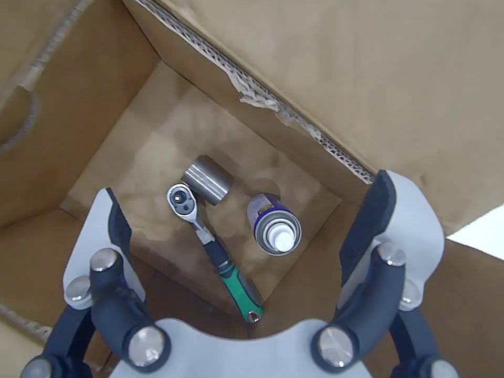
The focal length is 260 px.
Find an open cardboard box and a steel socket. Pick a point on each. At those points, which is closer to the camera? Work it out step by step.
Open cardboard box: pixel (344, 42), depth ~ 14.2 cm
Steel socket: pixel (208, 180), depth ~ 28.2 cm
Depths: 14.2 < 28.2
Closer to the camera: open cardboard box
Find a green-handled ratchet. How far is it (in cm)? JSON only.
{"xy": [210, 242], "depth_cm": 30.5}
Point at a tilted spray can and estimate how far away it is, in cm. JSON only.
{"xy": [276, 225], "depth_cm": 22.1}
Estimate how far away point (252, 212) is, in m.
0.28
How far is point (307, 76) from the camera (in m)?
0.15
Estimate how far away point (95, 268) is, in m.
0.07
